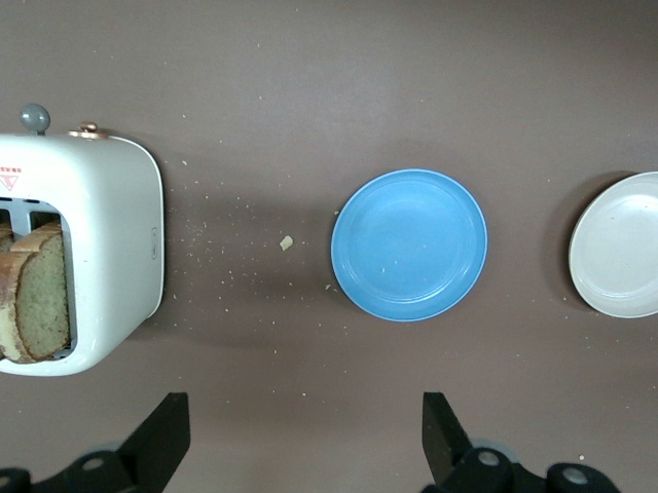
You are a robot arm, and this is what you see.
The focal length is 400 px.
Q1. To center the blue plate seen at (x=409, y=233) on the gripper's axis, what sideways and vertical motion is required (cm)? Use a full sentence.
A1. It's 11.0 cm to the right and 5.4 cm up in the gripper's frame.

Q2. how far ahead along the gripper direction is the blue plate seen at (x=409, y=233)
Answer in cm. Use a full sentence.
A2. The forward offset of the blue plate seen at (x=409, y=233) from the gripper's fingertips along the tool axis is 35.9 cm.

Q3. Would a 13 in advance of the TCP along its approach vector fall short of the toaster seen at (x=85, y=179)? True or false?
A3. false

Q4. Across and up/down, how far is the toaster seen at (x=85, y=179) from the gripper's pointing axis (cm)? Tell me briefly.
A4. Shift 20.0 cm to the left and 10.8 cm up.

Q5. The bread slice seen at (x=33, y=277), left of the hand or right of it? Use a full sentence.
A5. Relative to the end effector, the bread slice seen at (x=33, y=277) falls on the left.

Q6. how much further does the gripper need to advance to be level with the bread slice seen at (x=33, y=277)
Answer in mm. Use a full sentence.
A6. The remaining forward travel before the fingers are even with the bread slice seen at (x=33, y=277) is 151 mm.

